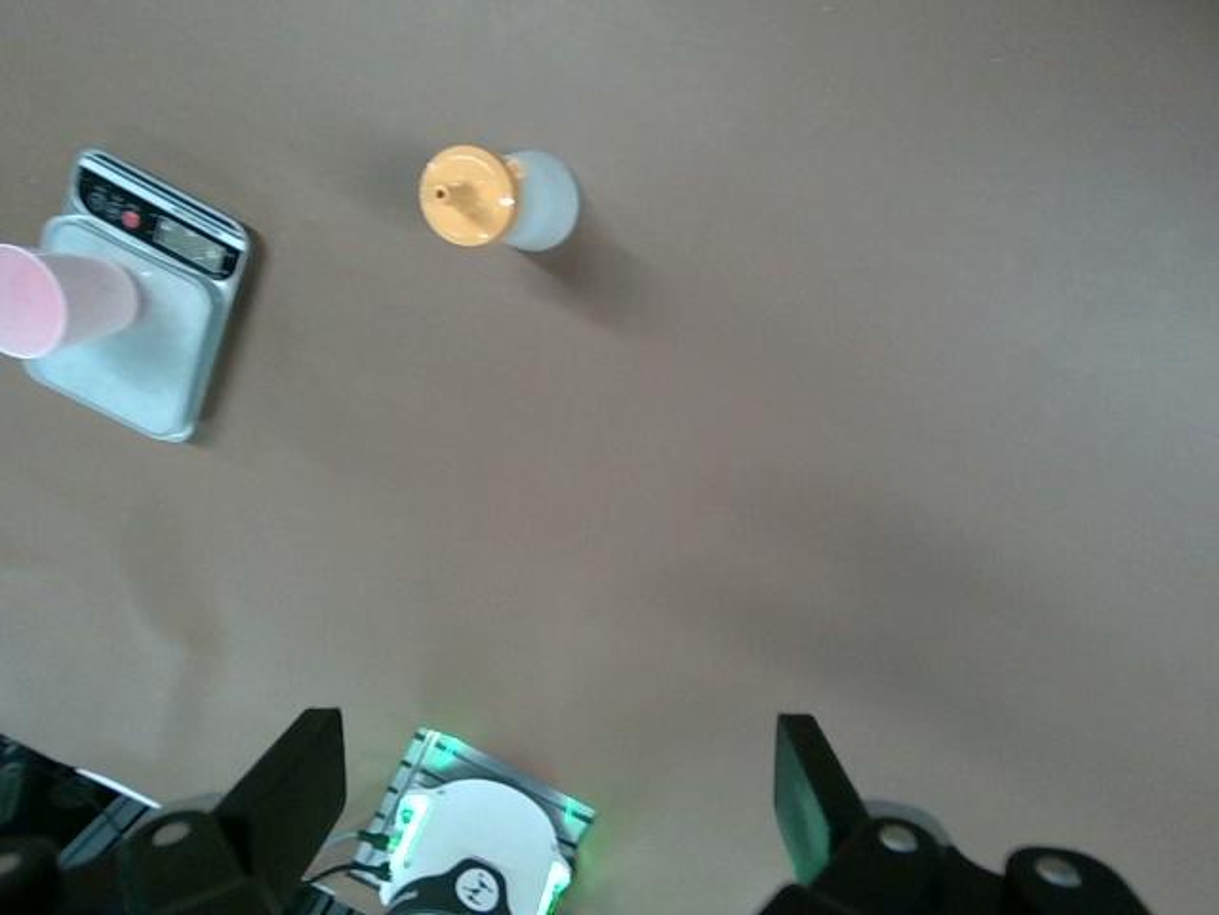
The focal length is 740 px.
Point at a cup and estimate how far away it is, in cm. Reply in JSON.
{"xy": [61, 300], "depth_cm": 49.6}
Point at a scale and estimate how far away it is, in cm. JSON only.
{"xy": [145, 376], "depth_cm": 60.0}
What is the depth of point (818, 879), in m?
0.10
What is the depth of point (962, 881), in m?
0.10
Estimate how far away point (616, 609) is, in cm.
65.4
